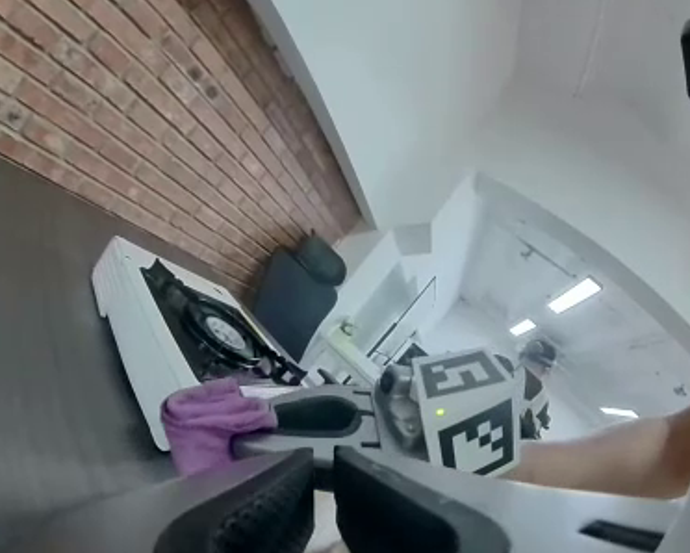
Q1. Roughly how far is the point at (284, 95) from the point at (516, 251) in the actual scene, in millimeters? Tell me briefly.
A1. The distance separating the point at (284, 95) and the point at (516, 251) is roughly 3636 millimeters.

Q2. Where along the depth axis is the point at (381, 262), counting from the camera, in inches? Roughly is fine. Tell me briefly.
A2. The z-distance from the camera to the point at (381, 262) is 70 inches.

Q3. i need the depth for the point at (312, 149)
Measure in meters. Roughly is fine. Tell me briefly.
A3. The point at (312, 149) is at a depth of 1.10 meters.

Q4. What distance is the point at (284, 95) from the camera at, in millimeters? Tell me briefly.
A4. The camera sees the point at (284, 95) at a depth of 869 millimeters.

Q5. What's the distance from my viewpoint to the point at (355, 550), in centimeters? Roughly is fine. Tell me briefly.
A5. The point at (355, 550) appears at a camera distance of 8 centimeters.

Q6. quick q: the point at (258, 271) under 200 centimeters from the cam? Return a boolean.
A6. True

